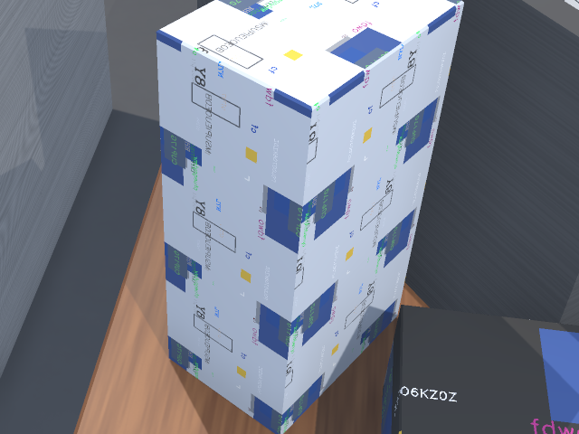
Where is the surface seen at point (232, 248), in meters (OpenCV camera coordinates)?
(-0.021, 0.011, 0.335)

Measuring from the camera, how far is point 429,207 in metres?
0.418

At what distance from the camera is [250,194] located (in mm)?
312

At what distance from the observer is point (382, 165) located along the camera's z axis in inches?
13.21

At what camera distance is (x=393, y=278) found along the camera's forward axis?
1.336ft

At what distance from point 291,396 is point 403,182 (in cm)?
9.8

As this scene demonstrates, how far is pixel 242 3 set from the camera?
31.4cm

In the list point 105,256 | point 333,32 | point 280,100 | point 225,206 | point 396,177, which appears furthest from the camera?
point 105,256

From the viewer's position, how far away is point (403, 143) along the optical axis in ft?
1.121

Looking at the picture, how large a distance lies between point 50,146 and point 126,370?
1.095 m

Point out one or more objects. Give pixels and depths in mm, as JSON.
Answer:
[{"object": "box", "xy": [293, 184], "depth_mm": 294}]

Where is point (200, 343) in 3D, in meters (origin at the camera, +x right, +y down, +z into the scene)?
(-0.037, 0.053, 0.386)

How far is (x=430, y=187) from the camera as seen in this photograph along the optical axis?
412mm

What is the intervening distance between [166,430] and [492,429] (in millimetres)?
137

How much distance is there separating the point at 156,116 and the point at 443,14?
154.2cm

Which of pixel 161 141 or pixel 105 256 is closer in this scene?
pixel 161 141

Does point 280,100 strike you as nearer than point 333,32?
Yes

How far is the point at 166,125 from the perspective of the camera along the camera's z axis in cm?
32.1
